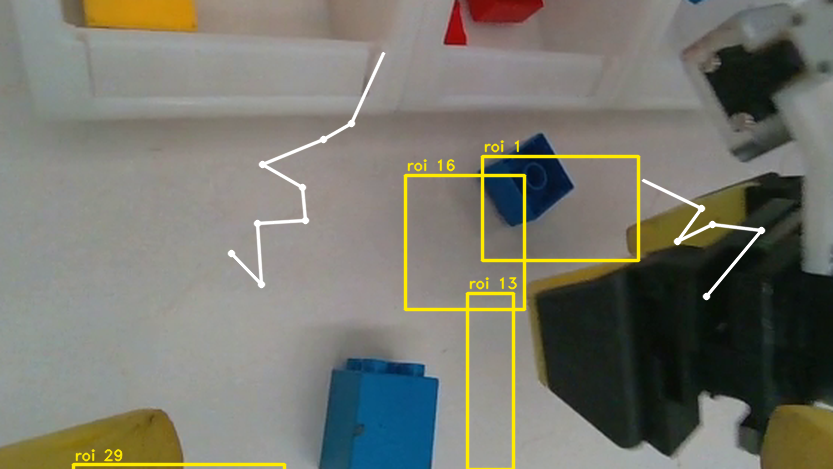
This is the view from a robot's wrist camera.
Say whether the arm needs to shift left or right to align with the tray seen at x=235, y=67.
left
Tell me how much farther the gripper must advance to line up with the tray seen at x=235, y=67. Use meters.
0.126 m
